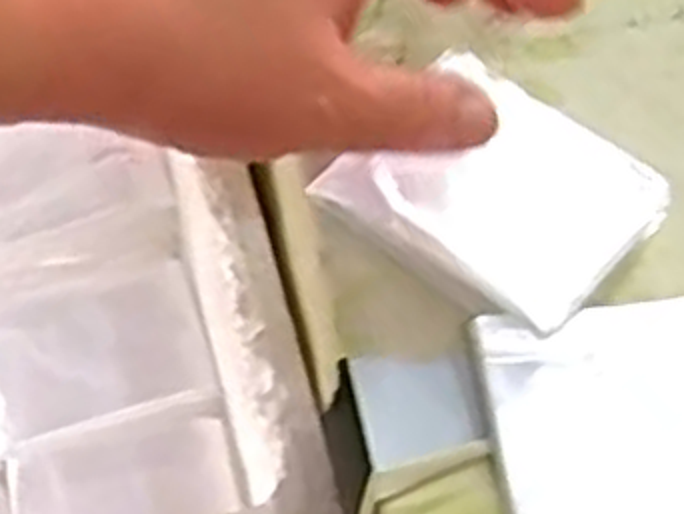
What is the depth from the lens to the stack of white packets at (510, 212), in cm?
37.8
